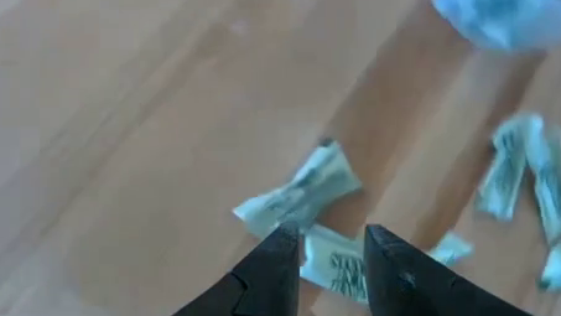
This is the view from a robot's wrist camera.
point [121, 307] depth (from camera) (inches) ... 6.4
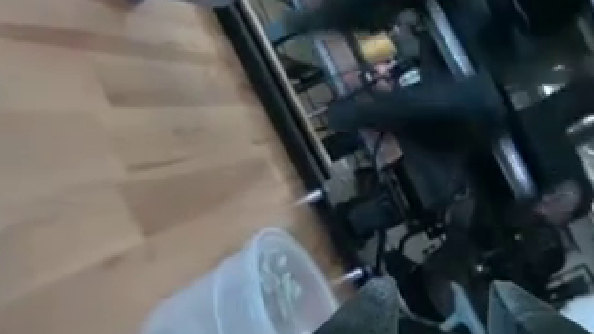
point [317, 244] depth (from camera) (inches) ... 27.3
